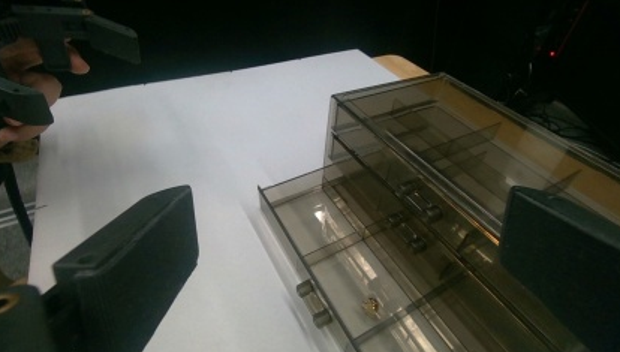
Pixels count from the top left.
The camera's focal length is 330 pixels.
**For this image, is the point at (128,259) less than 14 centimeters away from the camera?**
yes

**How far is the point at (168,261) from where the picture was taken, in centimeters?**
7.4 centimeters

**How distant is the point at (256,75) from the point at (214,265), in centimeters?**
35.1 centimeters

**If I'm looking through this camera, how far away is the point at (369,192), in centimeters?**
27.4 centimeters

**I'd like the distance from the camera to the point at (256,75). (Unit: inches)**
20.8 inches

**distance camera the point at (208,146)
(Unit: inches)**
15.1 inches

